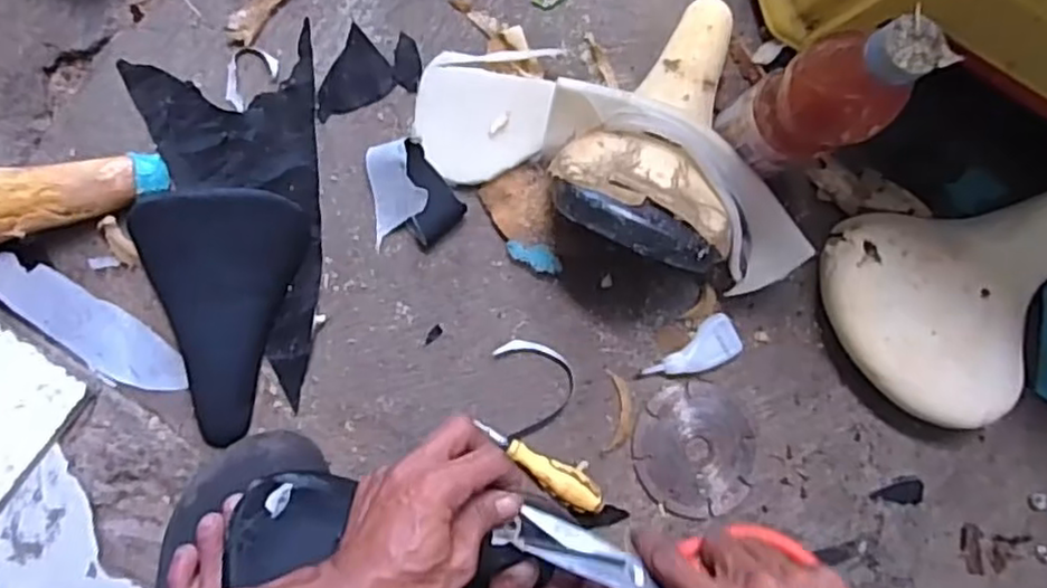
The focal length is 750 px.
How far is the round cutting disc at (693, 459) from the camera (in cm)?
58.3
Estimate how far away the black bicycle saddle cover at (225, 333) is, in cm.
54.3
